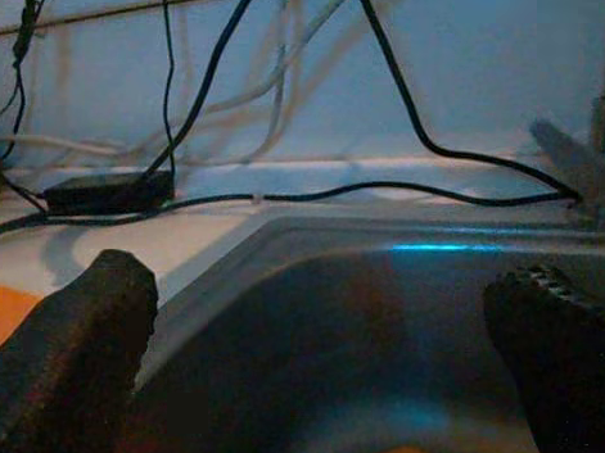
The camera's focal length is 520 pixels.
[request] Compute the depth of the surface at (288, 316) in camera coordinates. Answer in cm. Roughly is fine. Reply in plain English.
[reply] The surface at (288, 316) appears at a camera distance of 38 centimetres.
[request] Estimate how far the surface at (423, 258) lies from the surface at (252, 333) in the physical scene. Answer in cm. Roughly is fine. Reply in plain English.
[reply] The distance of the surface at (252, 333) from the surface at (423, 258) is about 14 centimetres.
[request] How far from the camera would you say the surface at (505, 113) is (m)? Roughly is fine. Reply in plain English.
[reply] The surface at (505, 113) appears at a camera distance of 0.43 metres.
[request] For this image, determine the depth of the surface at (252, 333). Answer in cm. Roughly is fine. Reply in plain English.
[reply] From the lens, the surface at (252, 333) is about 35 centimetres away.
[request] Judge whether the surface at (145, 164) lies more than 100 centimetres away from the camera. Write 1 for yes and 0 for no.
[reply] 0
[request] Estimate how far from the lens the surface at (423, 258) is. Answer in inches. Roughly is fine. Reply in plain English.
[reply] Along the camera's viewing axis, the surface at (423, 258) is 15 inches out.
